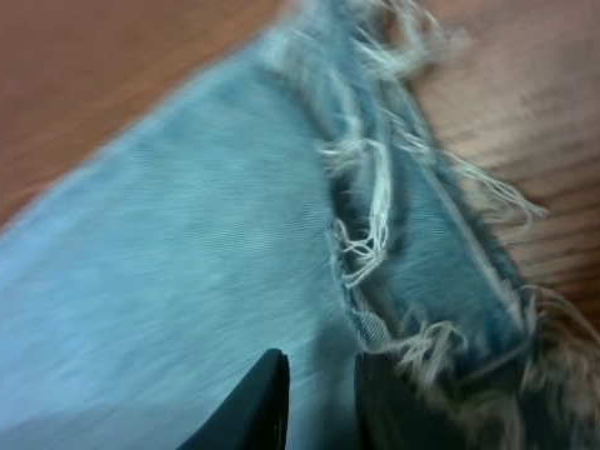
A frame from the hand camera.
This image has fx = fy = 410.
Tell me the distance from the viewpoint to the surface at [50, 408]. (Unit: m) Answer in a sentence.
From the lens, the surface at [50, 408] is about 0.181m away.

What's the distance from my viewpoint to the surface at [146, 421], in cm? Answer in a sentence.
Seen from the camera, the surface at [146, 421] lies at a depth of 15.0cm.

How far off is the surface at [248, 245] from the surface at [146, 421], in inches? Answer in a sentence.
The direct distance between the surface at [146, 421] and the surface at [248, 245] works out to 3.2in.

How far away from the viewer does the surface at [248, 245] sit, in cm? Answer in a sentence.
Relative to the camera, the surface at [248, 245] sits at a depth of 12.5cm.

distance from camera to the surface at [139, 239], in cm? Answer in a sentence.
Measured from the camera, the surface at [139, 239] is 15.0cm away.

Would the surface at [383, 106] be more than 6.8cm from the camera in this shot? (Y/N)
Y

